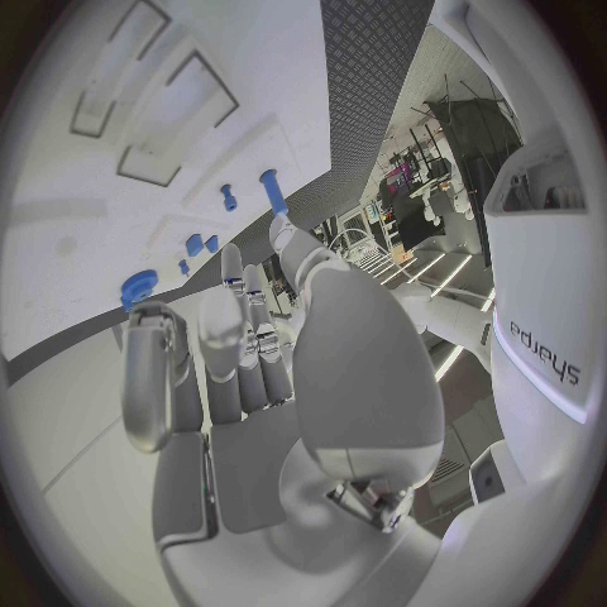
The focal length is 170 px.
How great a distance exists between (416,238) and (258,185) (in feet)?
9.872

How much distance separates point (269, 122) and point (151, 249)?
0.181 metres

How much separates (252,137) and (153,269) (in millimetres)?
216

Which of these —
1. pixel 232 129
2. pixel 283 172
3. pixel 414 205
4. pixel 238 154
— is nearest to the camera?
pixel 232 129

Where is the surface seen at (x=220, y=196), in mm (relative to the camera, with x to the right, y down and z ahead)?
(-85, -95, 164)

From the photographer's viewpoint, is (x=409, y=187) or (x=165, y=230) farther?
(x=409, y=187)

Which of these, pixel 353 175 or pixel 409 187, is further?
pixel 409 187

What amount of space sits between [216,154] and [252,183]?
0.069 meters

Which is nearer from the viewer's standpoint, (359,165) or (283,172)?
(283,172)

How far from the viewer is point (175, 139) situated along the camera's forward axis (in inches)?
2.57

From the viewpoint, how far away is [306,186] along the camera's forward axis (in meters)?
0.273

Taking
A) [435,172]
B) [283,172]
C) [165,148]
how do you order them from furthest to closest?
[435,172], [283,172], [165,148]

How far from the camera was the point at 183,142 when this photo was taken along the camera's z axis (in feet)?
0.233

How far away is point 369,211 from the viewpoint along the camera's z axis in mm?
2879

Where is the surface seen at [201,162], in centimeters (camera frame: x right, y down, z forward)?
(-7.8, -9.2, 10.9)

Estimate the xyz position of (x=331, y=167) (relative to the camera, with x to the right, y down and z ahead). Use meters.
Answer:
(0.058, -0.182, 0.248)

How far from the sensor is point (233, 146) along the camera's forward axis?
0.112 metres

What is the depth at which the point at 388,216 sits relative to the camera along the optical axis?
278.8 cm

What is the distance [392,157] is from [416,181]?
0.457 metres

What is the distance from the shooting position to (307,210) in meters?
0.405

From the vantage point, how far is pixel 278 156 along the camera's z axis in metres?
0.157

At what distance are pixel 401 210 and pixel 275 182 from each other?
282.5 cm

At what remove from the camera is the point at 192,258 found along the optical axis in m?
0.269
